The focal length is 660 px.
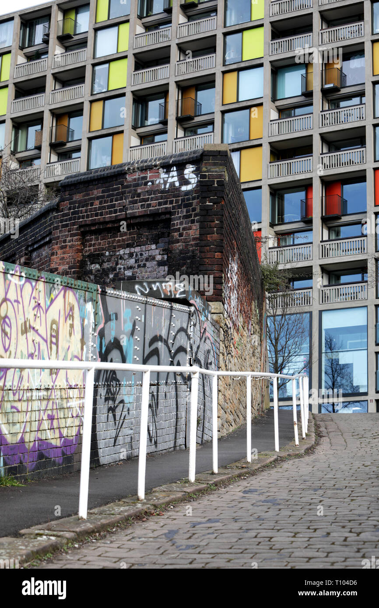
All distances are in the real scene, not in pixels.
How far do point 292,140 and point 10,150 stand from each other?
1789 centimetres

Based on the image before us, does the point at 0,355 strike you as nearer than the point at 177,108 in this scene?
Yes

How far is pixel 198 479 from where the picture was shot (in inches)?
254

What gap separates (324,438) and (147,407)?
26.5 ft

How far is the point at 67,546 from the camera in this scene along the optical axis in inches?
153

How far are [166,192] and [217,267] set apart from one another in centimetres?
184

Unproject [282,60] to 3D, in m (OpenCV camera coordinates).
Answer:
(4.85, -12.67, 34.41)

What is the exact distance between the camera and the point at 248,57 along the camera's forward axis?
35125 millimetres

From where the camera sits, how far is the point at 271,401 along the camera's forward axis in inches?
1223

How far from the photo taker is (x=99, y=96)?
38219mm

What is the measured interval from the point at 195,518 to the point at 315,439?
301 inches

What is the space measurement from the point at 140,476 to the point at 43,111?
125 ft

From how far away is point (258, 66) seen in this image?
34.9m

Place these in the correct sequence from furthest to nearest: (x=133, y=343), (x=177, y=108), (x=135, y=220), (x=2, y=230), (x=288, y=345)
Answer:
(x=177, y=108) → (x=288, y=345) → (x=2, y=230) → (x=135, y=220) → (x=133, y=343)

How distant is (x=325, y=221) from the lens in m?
32.9

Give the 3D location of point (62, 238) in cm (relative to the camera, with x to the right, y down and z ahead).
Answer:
(-266, -137, 1387)

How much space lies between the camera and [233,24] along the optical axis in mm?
35812

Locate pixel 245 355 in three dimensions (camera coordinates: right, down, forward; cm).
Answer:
(133, 124, 1579)

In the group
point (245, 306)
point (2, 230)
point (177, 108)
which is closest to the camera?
point (245, 306)

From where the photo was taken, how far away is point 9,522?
4.26 m

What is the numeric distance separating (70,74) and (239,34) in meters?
10.9

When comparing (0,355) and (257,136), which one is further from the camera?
(257,136)

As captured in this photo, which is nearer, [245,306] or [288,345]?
[245,306]
